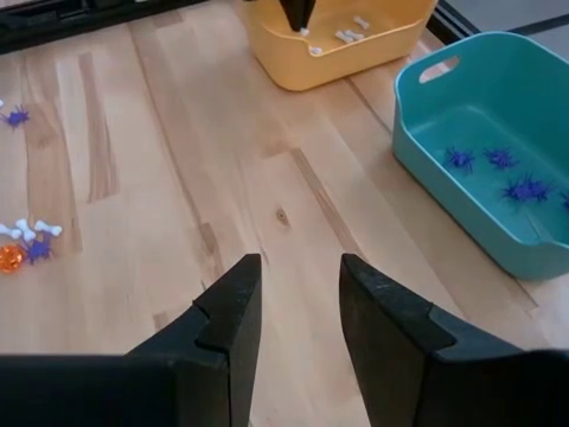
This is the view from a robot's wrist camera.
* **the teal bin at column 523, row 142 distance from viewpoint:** 0.375 m
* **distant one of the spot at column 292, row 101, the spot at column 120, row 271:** the spot at column 292, row 101
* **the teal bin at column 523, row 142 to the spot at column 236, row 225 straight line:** 0.286 m
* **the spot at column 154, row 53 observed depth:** 0.467 m
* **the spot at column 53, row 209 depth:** 0.347 m
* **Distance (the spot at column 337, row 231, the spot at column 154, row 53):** 0.326 m
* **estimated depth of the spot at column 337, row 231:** 0.333 m
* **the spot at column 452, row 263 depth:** 0.316 m
